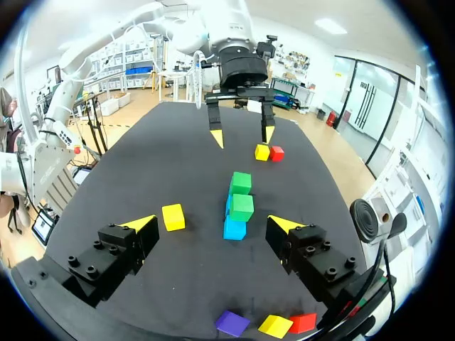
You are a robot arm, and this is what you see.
width of the green cube seen at (242, 207) in scene: 3.4 centimetres
front-most of the green cube seen at (242, 207), the red cube seen at (277, 153): the green cube
the yellow cube seen at (173, 213) observed depth: 21.0 centimetres
